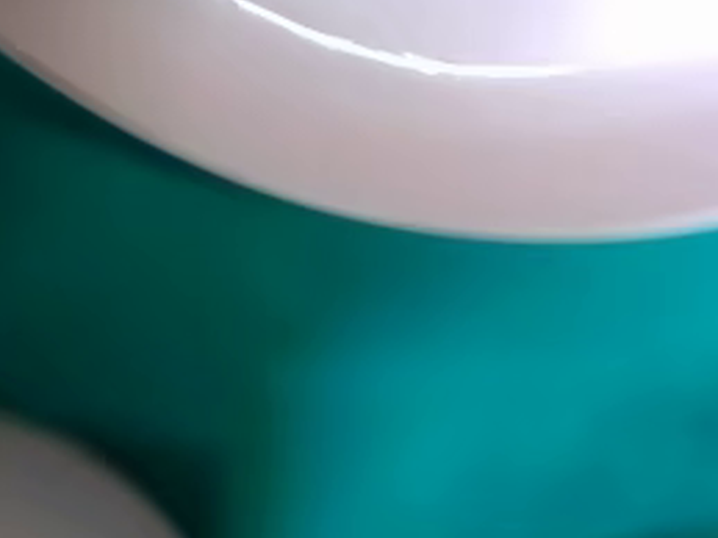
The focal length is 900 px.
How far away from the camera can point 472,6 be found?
11.0 cm

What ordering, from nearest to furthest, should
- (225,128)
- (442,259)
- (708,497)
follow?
(225,128) < (442,259) < (708,497)

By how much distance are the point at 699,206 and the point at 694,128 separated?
0.034 feet

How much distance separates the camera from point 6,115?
103mm

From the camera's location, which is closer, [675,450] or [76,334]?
[76,334]

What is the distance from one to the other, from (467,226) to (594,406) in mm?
46

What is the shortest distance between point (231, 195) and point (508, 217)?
0.034 meters

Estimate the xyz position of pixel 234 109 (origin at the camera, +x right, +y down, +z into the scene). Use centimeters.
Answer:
(-1.4, -1.8, 10.1)

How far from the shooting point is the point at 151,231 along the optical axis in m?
0.112

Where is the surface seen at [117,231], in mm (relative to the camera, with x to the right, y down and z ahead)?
(-31, -5, 111)

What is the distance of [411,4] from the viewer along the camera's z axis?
0.355 feet

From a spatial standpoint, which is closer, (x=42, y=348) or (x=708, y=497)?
(x=42, y=348)

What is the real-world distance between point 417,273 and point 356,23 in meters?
0.034

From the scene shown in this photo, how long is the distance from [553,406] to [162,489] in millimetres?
57

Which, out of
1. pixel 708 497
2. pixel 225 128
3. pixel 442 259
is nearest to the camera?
pixel 225 128

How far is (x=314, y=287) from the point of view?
0.394ft

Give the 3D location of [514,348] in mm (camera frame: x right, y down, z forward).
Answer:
(21, 11, 130)

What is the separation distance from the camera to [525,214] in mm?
106

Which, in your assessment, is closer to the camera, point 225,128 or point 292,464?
point 225,128

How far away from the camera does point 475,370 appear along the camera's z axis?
0.426 feet

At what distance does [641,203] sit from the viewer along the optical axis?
109mm

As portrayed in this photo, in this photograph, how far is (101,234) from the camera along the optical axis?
0.362 ft

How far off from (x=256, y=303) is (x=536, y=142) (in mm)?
40
